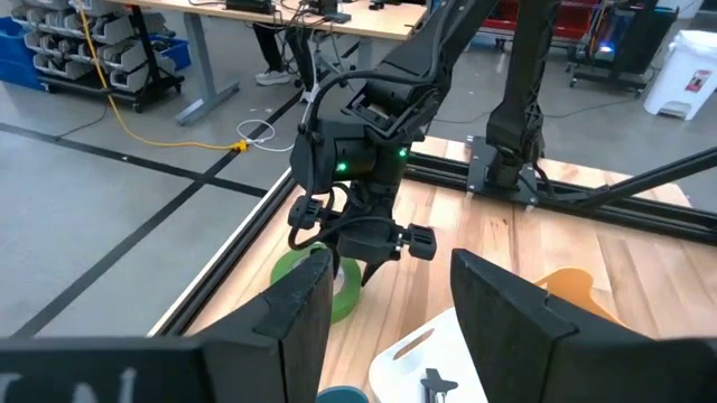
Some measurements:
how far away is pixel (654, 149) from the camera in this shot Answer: roughly 2588 millimeters
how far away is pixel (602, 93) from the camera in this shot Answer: roughly 3321 millimeters
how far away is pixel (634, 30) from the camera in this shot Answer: roughly 3090 millimeters
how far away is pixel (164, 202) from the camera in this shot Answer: roughly 1907 millimeters
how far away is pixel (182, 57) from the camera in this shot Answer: roughly 3125 millimeters
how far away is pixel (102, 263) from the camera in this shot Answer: roughly 1577 millimeters
